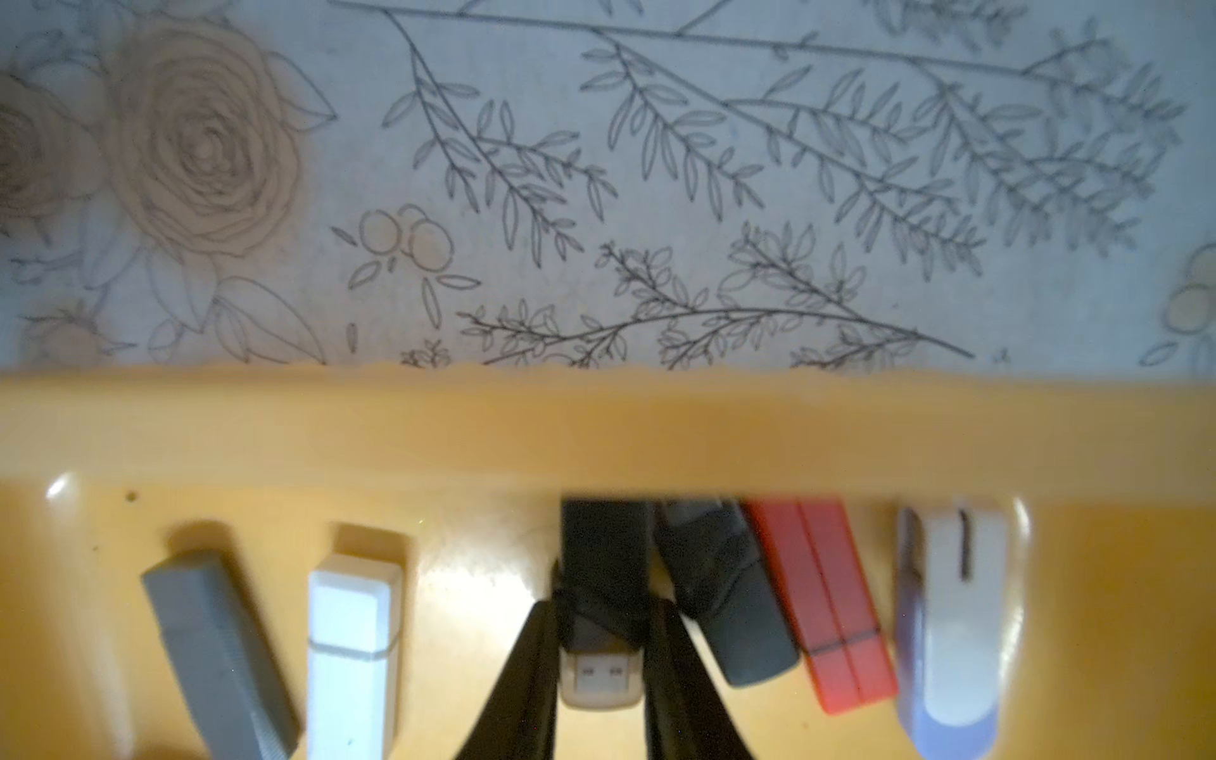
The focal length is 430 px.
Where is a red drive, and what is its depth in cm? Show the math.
Pixel: (804, 531)
Endpoints: (785, 611), (866, 584)
Size in the image = √((866 - 785)² + (611 - 584)²) = 85 px
Physical size ≈ 1.8 cm
Distance = focal length × physical size / size in the image = 430 × 1.8 / 85 = 9.1 cm
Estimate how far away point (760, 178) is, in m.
0.082
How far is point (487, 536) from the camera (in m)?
0.096
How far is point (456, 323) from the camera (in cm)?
9.0
